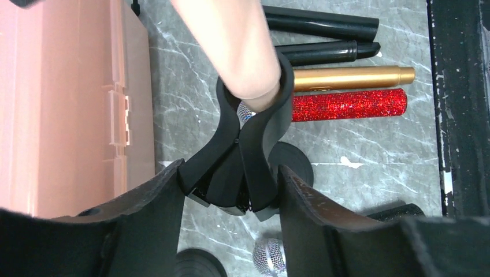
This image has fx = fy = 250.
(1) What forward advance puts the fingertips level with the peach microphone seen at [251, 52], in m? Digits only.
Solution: 0.018
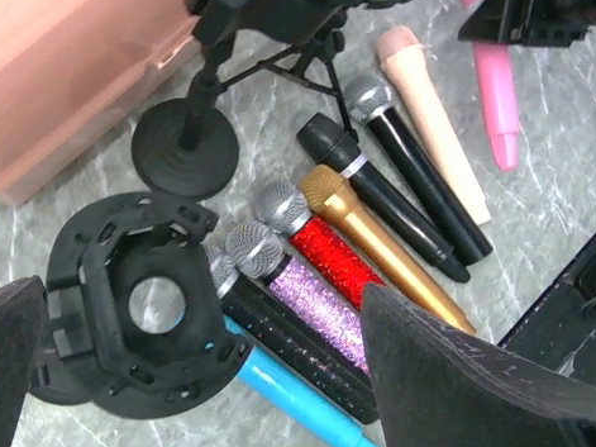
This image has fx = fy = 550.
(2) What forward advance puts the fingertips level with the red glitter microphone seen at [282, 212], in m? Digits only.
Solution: 0.262
